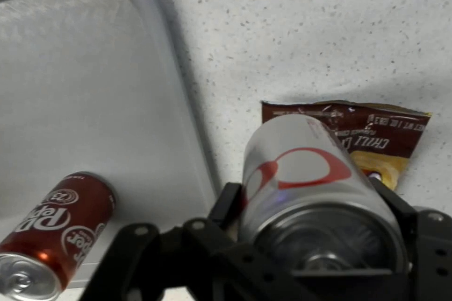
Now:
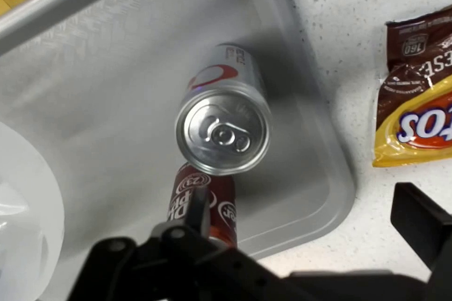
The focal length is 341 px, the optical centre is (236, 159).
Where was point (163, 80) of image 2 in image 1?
[57, 92]
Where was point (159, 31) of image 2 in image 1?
[56, 46]
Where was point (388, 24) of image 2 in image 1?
[262, 103]
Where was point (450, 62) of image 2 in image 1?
hidden
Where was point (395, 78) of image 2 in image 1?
hidden
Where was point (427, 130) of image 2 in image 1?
hidden
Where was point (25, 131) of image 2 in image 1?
out of view
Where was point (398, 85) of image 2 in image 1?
hidden
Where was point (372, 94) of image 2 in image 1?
hidden
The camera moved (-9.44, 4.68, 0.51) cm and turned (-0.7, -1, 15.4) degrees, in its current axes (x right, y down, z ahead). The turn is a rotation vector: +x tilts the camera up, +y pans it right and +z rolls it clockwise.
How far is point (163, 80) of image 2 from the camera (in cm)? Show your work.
Same point in image 1: (57, 92)
Lens distortion: small
With the camera's turn undone = (57, 92) rotated by (0.7, 1, -15.4) degrees = (52, 137)
Shift in x = 52 - 163 = -111 px
Pixels from centre = 52 - 236 = -184 px
Depth = (focal length × move right - pixels from centre × move ahead) / shift = (341 × (-9.44) - (-184) × 0.51) / (-111) = (-3219.04 - (-93.84)) / (-111) = -3125.2 / (-111) = 28.2 cm
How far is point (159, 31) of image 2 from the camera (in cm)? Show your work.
Same point in image 1: (56, 46)
Lens distortion: small
With the camera's turn undone = (56, 46) rotated by (0.7, 1, -15.4) degrees = (39, 93)
Shift in x = 39 - 159 = -120 px
Pixels from centre = 39 - 236 = -197 px
Depth = (focal length × move right - pixels from centre × move ahead) / shift = (341 × (-9.44) - (-197) × 0.51) / (-120) = (-3219.04 - (-100.47)) / (-120) = -3118.57 / (-120) = 26.0 cm
